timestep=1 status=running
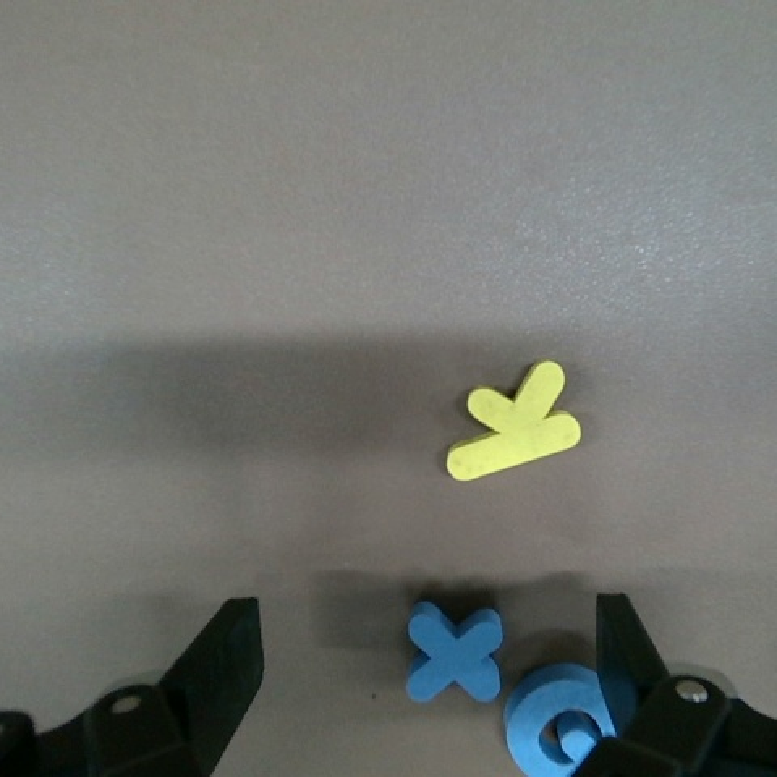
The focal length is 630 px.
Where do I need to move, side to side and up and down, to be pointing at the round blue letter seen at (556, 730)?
right: 3.4 centimetres; down: 3.2 centimetres
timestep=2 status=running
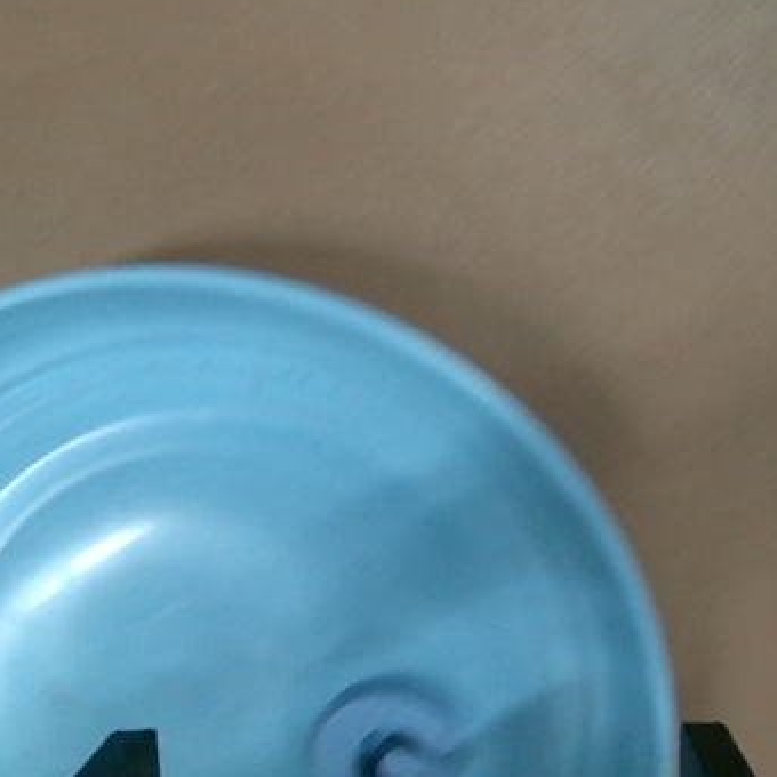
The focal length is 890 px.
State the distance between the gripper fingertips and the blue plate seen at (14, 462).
10.6 centimetres
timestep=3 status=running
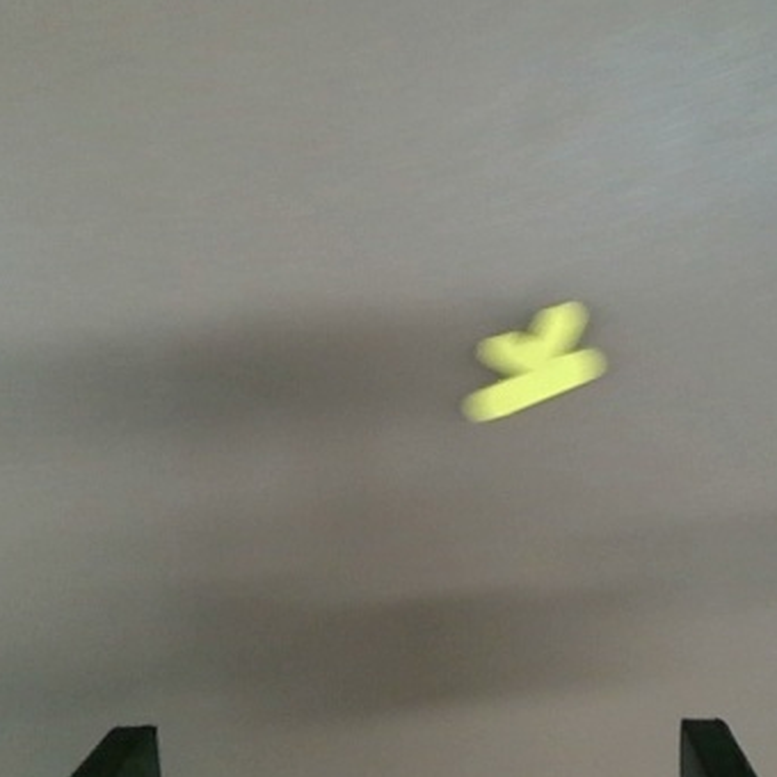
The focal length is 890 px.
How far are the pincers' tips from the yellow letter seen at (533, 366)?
10.6 centimetres
